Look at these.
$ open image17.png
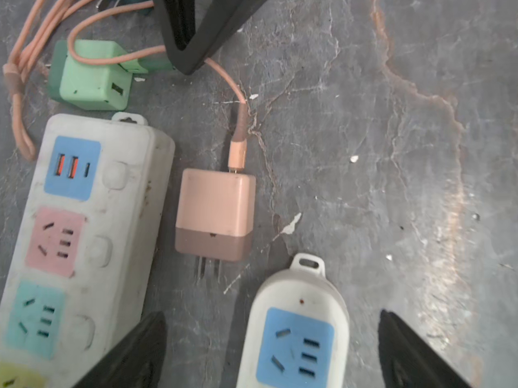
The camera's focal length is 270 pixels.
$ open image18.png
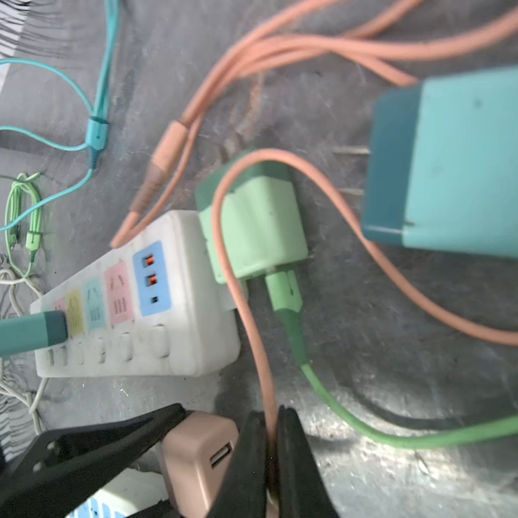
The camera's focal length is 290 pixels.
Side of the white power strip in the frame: left.
